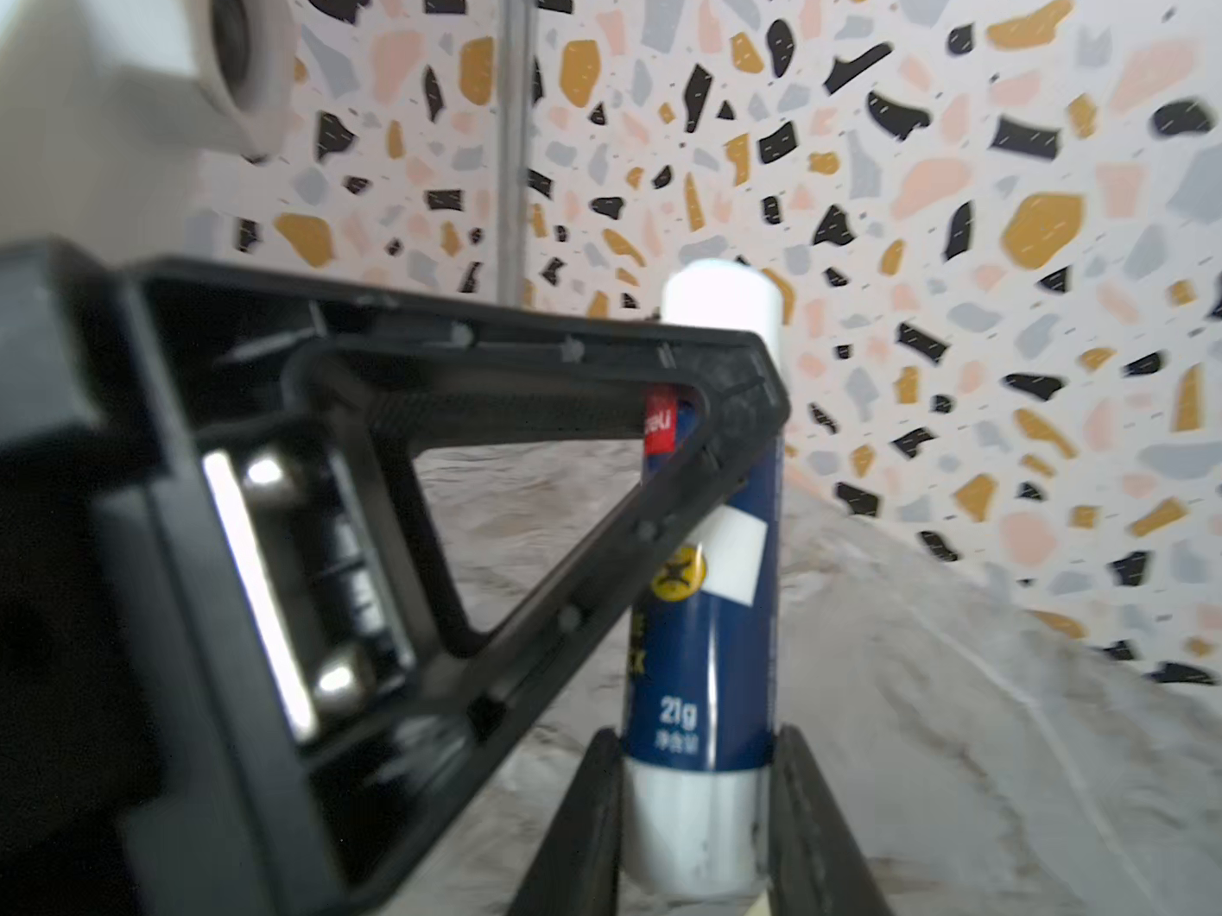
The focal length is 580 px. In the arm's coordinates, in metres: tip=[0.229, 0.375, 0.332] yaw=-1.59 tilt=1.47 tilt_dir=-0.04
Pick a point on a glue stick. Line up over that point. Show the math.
Glue stick: pixel (705, 612)
Going straight down, the gripper lands at: (689, 757)
Offset right in the image ≈ -0.002 m
Offset up in the image ≈ 0.008 m
Image right, in the arm's axes = (cos(yaw), sin(yaw)) = (cos(-1.59), sin(-1.59)) = (-0.019, -1.000)
Image up, in the arm's axes = (-sin(yaw), cos(yaw)) = (1.000, -0.019)
Move = offset right × image right + offset up × image up = -0.002 × (-0.019, -1.000) + 0.008 × (1.000, -0.019) = (0.008, 0.002) m
Target = tip + move = (0.229, 0.375) + (0.008, 0.002) = (0.237, 0.377) m
Distance to move = √(0.008² + 0.002²) = 0.008 m
Lined up before moving (within 0.02 m)? 0.008 < 0.02, so yes
